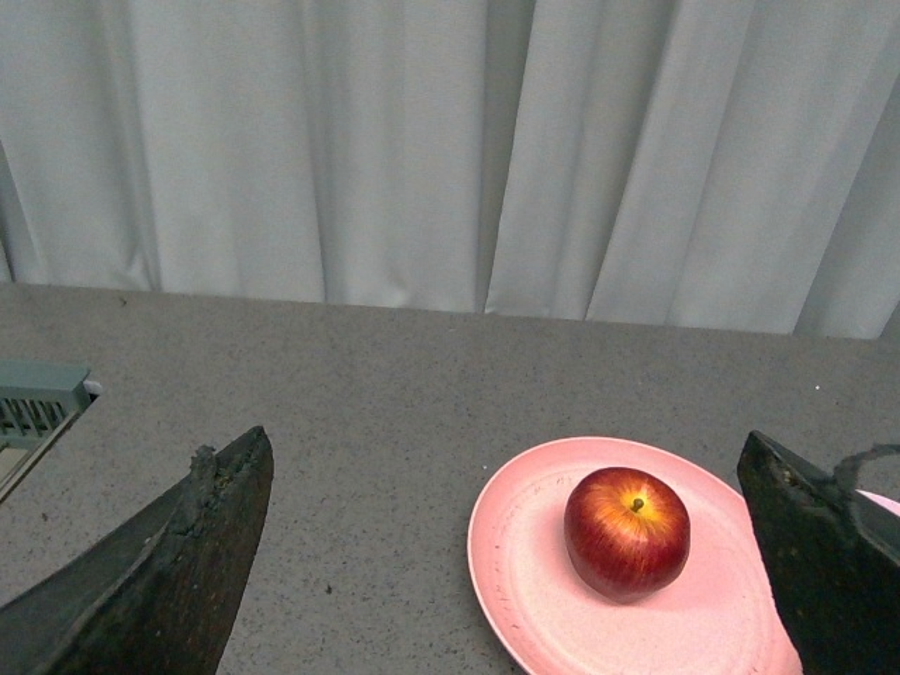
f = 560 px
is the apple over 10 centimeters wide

No

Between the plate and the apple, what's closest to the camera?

The apple is the nearer one.

